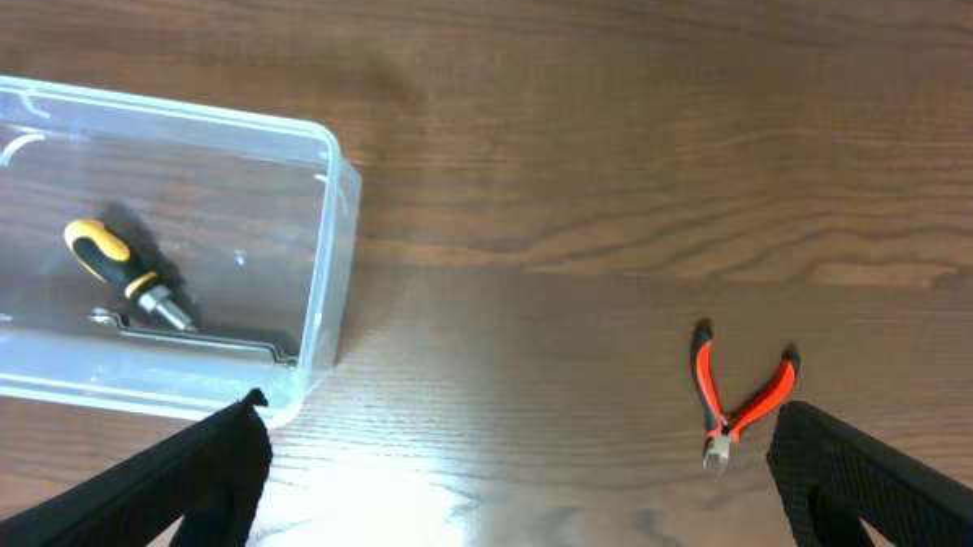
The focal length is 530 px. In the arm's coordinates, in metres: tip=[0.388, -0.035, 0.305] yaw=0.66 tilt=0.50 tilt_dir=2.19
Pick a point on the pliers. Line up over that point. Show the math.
Pliers: pixel (726, 427)
Spot straight below the gripper: (507, 328)
Error right in the picture ~ 0.171 m
Error up in the picture ~ -0.075 m
Picture right, in the arm's axes = (cos(yaw), sin(yaw)) = (cos(0.66), sin(0.66)) = (0.790, 0.613)
Picture up, in the arm's axes = (-sin(yaw), cos(yaw)) = (-0.613, 0.790)
Move = error right * picture right + error up * picture up = 0.171 * (0.790, 0.613) + (-0.075) * (-0.613, 0.790) = (0.181, 0.046) m
Goal = tip + move = (0.388, -0.035) + (0.181, 0.046) = (0.569, 0.011) m
Distance to move = sqrt(0.181**2 + 0.046**2) = 0.187 m
Lined up already (within 0.02 m)? 0.187 >= 0.02, so no
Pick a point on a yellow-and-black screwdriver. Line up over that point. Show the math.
Yellow-and-black screwdriver: pixel (103, 252)
Spot straight below the gripper: (507, 328)
Error right in the picture ~ -0.289 m
Error up in the picture ~ 0.053 m
Picture right, in the arm's axes = (cos(yaw), sin(yaw)) = (cos(0.66), sin(0.66)) = (0.790, 0.613)
Picture up, in the arm's axes = (-sin(yaw), cos(yaw)) = (-0.613, 0.790)
Move = error right * picture right + error up * picture up = -0.289 * (0.790, 0.613) + 0.053 * (-0.613, 0.790) = (-0.261, -0.135) m
Goal = tip + move = (0.388, -0.035) + (-0.261, -0.135) = (0.127, -0.170) m
Distance to move = sqrt((-0.261)**2 + (-0.135)**2) = 0.294 m
Lined up already (within 0.02 m)? 0.294 >= 0.02, so no
